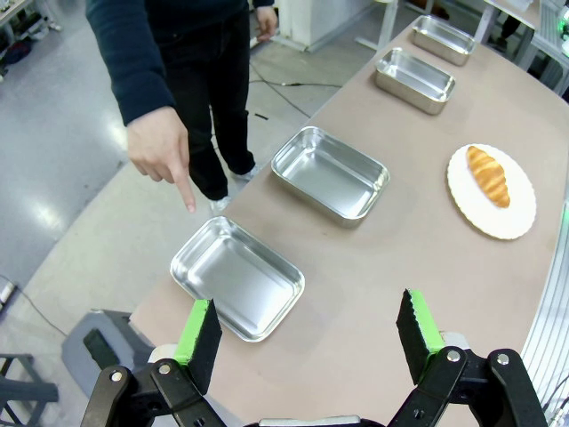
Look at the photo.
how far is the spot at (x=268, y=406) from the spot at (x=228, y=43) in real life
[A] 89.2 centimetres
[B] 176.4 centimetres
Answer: A
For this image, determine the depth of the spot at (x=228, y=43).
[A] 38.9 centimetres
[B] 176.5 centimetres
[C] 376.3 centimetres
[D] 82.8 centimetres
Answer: D
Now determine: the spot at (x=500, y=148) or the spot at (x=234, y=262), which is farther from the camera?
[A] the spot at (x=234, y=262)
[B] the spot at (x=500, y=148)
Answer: B
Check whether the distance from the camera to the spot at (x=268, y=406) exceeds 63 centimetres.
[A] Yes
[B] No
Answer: B
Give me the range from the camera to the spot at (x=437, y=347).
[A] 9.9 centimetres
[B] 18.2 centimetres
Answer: A
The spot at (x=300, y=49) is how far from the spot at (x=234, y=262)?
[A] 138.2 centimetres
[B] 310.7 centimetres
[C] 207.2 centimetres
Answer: C
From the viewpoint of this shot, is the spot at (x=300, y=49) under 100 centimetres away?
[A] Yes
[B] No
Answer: B
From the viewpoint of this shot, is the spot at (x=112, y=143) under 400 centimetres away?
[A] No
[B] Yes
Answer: B
